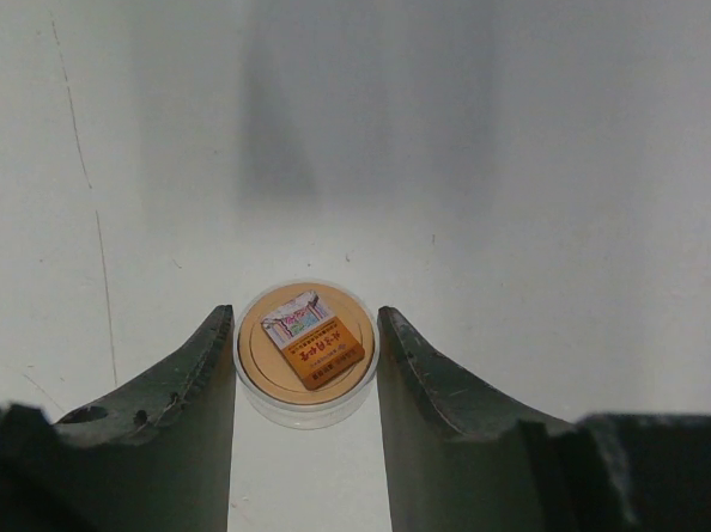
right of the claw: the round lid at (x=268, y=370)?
no
